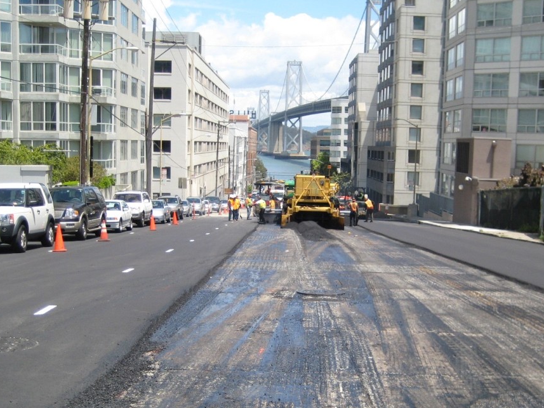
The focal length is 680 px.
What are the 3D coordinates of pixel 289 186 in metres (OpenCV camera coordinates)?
(1.08, -1.08, 41.47)

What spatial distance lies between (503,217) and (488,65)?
1685cm

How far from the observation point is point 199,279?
13.8m

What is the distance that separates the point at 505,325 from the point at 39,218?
15052 millimetres

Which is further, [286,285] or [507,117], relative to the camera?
[507,117]

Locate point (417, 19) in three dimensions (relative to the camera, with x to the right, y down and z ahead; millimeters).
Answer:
(15567, -19711, 72754)

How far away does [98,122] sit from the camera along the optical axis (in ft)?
179

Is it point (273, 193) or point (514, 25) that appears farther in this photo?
point (273, 193)

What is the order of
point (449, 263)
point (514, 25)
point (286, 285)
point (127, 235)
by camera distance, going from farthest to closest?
point (514, 25), point (127, 235), point (449, 263), point (286, 285)

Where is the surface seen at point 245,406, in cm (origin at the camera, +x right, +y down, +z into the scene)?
(-23, 183, 620)

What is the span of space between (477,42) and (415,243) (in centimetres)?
3059

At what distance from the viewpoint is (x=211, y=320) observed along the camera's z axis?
9.89m

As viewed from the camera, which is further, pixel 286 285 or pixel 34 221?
pixel 34 221

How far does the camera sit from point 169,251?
65.7 ft

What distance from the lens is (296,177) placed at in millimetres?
34517

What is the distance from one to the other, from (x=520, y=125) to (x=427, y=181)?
89.8ft

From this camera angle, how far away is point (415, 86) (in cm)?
7372

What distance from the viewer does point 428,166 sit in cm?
7455

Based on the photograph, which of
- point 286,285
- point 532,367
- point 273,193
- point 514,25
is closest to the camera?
point 532,367

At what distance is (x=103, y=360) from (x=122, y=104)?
170ft

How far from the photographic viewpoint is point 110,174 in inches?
2185

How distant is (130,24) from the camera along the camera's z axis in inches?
2360

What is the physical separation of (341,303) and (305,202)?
23.4 m
